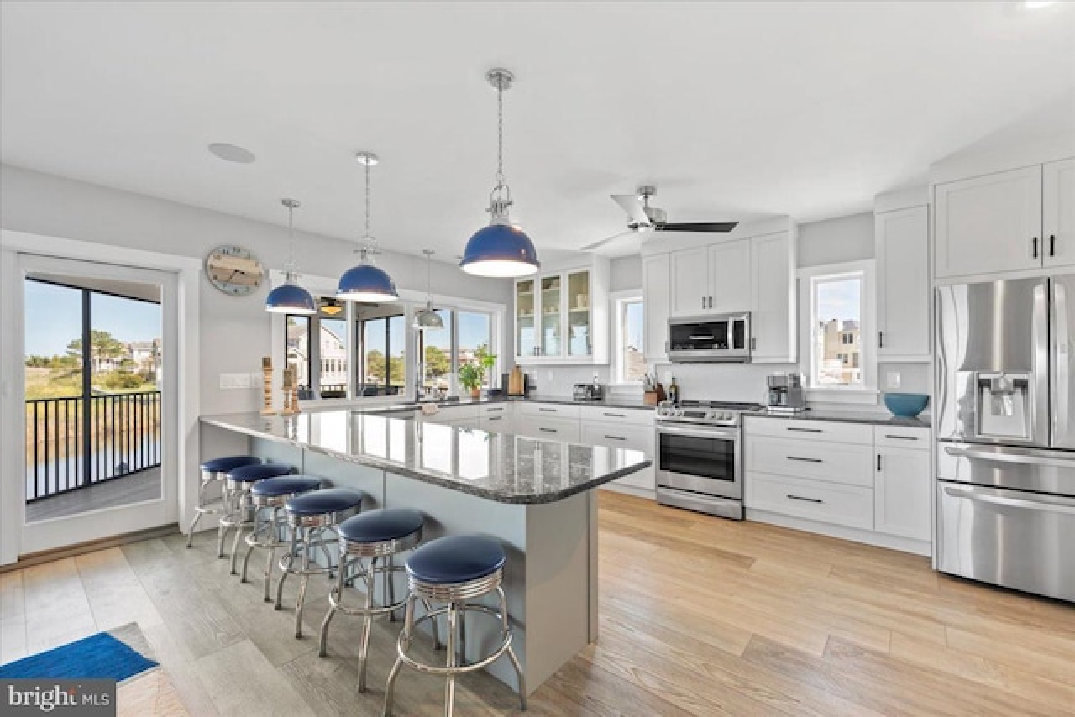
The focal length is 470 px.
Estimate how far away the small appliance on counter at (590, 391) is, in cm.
559.0
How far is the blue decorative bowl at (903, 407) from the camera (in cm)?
351.6
